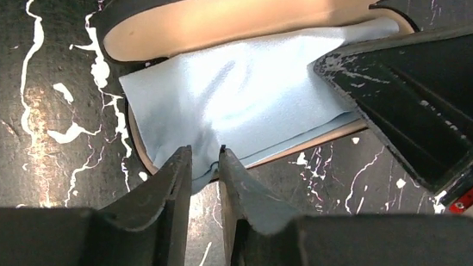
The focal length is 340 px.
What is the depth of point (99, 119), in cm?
16.6
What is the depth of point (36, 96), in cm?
15.8
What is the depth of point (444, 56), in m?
0.122
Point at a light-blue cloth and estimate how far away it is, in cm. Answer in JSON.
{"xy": [251, 96], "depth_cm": 16.0}
